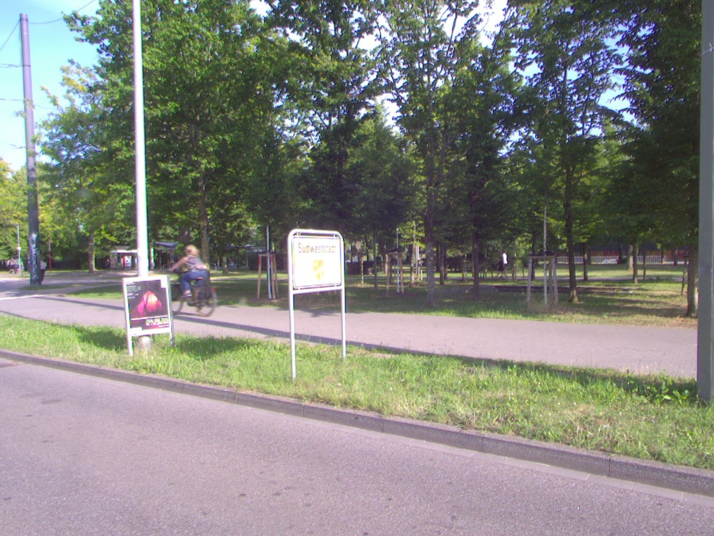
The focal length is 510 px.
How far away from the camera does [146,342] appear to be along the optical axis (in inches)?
339

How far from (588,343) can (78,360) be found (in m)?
7.84

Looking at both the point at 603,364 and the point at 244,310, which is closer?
the point at 603,364

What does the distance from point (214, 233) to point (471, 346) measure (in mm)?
15230

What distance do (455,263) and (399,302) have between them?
33.7 meters

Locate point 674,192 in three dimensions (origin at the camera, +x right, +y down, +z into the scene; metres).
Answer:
(5.90, -1.36, 9.06)

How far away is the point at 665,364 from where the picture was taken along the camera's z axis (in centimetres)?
601

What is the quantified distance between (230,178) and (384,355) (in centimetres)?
1280

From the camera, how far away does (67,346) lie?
371 inches

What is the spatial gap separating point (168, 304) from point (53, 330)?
4.06 meters

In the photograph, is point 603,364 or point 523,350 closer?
point 603,364

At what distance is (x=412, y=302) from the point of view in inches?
577

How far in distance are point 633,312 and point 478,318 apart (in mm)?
3709

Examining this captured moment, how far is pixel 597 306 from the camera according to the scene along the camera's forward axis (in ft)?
41.0

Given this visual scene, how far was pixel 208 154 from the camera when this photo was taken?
16.2 m

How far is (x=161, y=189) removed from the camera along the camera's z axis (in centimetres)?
1767

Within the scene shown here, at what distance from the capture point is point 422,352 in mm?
7389

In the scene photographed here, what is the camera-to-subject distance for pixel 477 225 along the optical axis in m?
15.8

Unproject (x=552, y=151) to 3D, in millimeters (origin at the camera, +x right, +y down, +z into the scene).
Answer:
(4255, -2425, 10834)

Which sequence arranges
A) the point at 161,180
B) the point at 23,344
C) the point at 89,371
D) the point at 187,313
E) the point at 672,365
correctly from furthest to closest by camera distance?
the point at 161,180 > the point at 187,313 > the point at 23,344 > the point at 89,371 > the point at 672,365

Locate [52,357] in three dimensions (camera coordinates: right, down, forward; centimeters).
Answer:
(-487, 138, 871)

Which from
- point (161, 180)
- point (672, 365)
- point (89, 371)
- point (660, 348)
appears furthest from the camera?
point (161, 180)

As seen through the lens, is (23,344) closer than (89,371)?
No
